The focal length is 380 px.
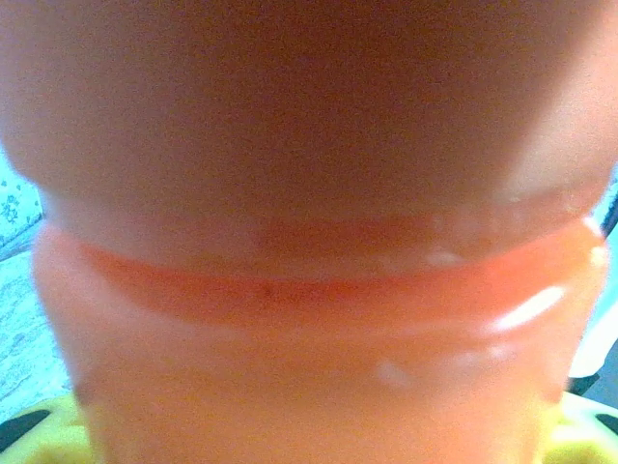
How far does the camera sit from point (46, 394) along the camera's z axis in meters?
0.413

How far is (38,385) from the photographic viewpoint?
42.0 centimetres

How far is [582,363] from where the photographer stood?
0.373 meters

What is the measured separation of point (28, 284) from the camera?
1.770ft

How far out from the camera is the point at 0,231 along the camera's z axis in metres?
0.611

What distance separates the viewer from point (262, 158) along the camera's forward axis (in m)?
0.047

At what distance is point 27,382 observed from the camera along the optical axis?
42.1 centimetres
